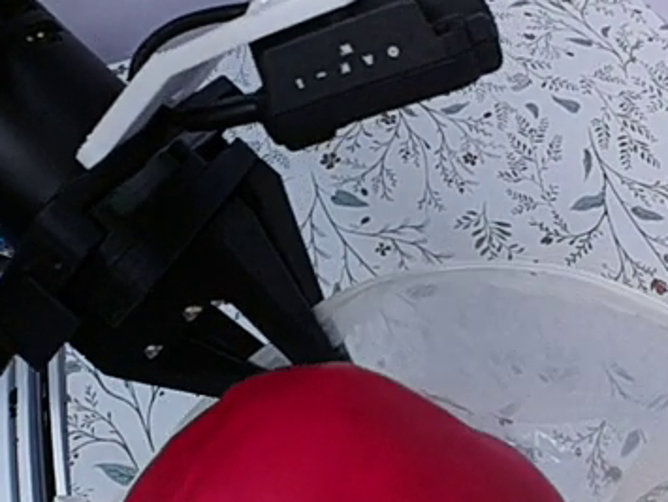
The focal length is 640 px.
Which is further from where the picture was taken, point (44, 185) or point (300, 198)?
point (300, 198)

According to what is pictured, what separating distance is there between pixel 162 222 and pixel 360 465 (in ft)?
0.276

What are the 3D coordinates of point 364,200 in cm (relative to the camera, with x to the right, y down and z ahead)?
(2.6, -4.3, 54.6)

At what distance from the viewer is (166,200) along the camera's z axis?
145 mm

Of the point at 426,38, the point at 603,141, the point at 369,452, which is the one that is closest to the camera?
the point at 369,452

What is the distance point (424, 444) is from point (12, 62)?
0.137 metres

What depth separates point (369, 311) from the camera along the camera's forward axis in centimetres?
18.4

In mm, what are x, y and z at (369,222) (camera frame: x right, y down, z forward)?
(30, -23, 532)

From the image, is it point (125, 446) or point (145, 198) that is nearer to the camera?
point (145, 198)

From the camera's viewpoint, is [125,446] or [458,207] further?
[458,207]

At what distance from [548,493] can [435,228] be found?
1.459ft

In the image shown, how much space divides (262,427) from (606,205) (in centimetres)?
51.3

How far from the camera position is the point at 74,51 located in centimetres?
16.0

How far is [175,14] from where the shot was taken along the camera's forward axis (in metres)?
0.719

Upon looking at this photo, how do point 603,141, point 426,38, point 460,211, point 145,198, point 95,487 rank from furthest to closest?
point 603,141, point 460,211, point 95,487, point 145,198, point 426,38

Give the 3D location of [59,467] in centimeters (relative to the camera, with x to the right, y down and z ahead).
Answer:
(-20.0, 15.7, 42.0)

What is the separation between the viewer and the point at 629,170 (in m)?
0.549

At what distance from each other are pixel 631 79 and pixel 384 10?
2.001ft

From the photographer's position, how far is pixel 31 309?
13.7cm

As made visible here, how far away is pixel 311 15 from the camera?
120mm

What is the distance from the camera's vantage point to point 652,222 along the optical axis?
0.513 m

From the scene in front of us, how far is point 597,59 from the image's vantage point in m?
0.647

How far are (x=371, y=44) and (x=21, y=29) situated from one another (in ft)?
0.323
